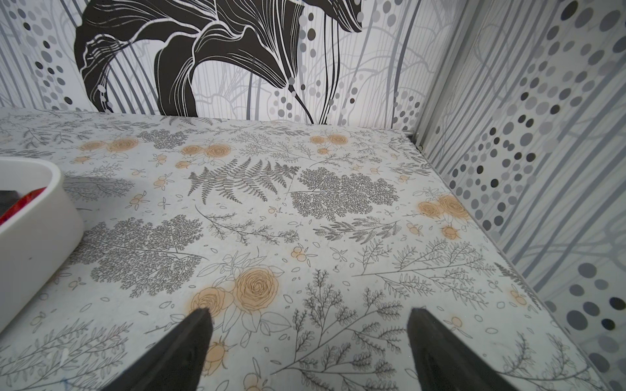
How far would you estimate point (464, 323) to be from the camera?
0.631 feet

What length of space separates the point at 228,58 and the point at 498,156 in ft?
1.558

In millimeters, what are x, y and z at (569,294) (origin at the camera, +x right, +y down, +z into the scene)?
(291, 104, 245)

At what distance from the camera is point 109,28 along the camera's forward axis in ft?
1.197

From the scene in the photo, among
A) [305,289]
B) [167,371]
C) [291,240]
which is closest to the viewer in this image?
[167,371]

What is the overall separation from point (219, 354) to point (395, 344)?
13.6 cm

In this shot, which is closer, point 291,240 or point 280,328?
point 280,328

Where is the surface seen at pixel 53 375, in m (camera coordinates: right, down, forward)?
(-0.170, 0.112, 0.145)

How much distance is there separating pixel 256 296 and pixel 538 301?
27.1 cm

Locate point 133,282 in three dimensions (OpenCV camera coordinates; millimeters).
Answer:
(-156, 72, 193)

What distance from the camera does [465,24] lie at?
0.372 meters

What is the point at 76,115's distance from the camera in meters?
0.403

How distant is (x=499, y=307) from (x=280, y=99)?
0.439 meters

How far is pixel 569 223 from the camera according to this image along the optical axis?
247 mm

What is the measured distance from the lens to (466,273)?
230 millimetres

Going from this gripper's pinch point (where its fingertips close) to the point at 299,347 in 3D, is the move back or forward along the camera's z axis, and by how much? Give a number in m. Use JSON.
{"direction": "forward", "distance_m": 0.073}

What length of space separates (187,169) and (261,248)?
17.5 centimetres

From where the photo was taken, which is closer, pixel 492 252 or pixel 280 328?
pixel 280 328

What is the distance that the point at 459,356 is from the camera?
0.067 m

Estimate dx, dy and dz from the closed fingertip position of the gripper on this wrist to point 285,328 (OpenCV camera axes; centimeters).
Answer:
(-2.0, 5.0, 8.2)

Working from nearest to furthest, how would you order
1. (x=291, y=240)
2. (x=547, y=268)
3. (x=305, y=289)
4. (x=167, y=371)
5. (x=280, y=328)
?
(x=167, y=371)
(x=280, y=328)
(x=305, y=289)
(x=291, y=240)
(x=547, y=268)

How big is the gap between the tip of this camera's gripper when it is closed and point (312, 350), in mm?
95

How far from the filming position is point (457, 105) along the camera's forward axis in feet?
1.342

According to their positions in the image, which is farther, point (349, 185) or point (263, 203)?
point (349, 185)

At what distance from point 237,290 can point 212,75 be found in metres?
0.381

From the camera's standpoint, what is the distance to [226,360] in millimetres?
159

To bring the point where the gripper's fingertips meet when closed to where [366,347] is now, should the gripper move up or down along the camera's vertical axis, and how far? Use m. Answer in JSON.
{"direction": "down", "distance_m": 0.061}
